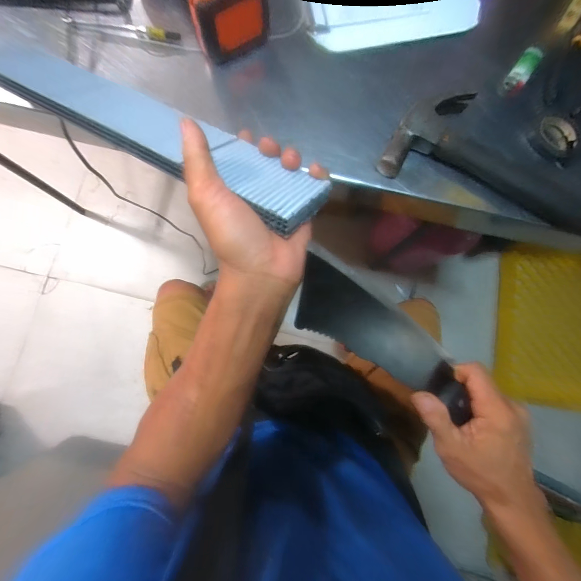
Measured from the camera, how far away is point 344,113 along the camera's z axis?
35.7 centimetres

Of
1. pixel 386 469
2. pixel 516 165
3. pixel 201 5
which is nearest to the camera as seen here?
pixel 201 5

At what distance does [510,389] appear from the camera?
1036 mm

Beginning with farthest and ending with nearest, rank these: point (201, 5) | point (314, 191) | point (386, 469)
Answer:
point (386, 469) → point (201, 5) → point (314, 191)

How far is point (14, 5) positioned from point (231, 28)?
0.269 meters

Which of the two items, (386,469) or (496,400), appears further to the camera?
(386,469)

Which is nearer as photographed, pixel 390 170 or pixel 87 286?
pixel 390 170

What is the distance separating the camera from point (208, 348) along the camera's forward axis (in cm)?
23.1

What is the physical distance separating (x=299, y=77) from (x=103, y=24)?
241 mm

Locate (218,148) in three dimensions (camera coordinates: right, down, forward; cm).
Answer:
(-5.9, -11.7, 24.6)

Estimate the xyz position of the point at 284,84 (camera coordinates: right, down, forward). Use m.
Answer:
(-0.007, -0.249, 0.359)

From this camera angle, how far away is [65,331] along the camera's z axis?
103.4 centimetres

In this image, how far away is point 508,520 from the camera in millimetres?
249

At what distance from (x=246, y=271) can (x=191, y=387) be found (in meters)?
0.114

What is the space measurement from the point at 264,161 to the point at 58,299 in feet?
3.598

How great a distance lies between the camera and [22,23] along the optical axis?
1.135 ft

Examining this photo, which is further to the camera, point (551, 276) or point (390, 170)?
point (551, 276)

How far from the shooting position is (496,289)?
1060 mm

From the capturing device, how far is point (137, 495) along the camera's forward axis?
0.240 m

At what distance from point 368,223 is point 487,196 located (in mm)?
620

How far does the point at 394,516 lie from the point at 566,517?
3.608ft

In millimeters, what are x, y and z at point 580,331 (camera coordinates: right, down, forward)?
(1011, 143, 1036)

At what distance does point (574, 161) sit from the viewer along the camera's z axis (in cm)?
35.4
